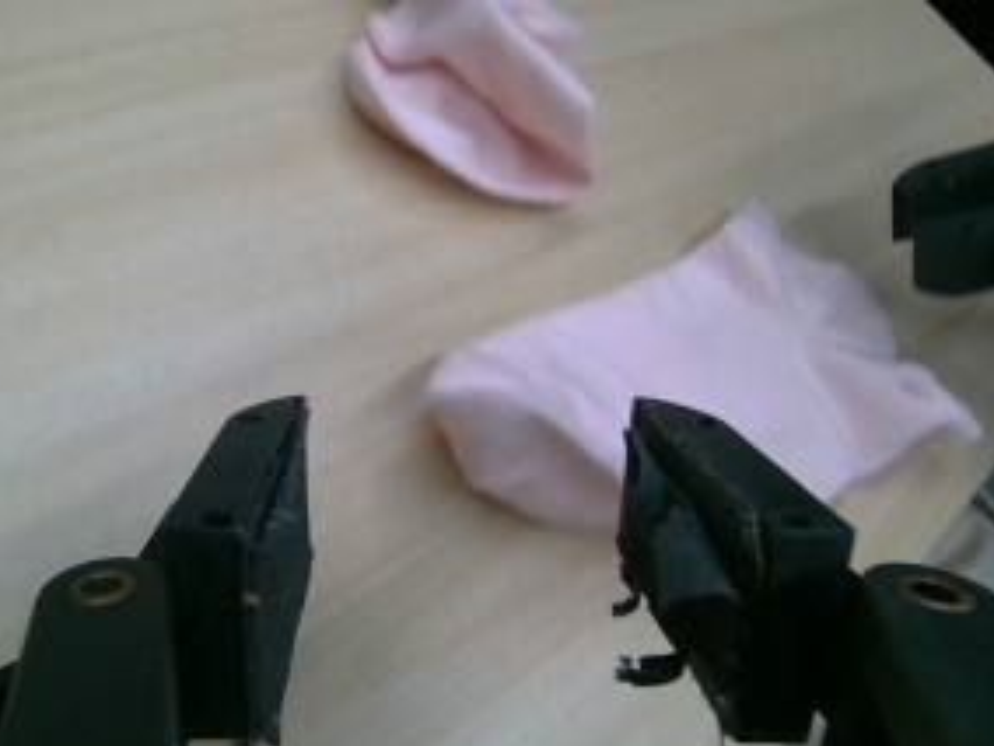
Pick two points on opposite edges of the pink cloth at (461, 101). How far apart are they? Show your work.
Actual size ≈ 6.2 cm
Edges: (355, 101), (593, 101)
Size in pixels = 593 − 355 = 238 px
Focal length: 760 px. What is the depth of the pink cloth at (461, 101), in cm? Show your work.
Distance = focal length × actual size / size in pixels = 760 × 6.2 / 238 = 19.8 cm
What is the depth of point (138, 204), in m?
0.171
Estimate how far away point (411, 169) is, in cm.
20.9
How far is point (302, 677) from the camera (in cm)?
13.9
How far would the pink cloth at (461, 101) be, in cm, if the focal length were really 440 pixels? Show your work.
Distance = focal length × actual size / size in pixels = 440 × 6.2 / 238 = 11.5 cm
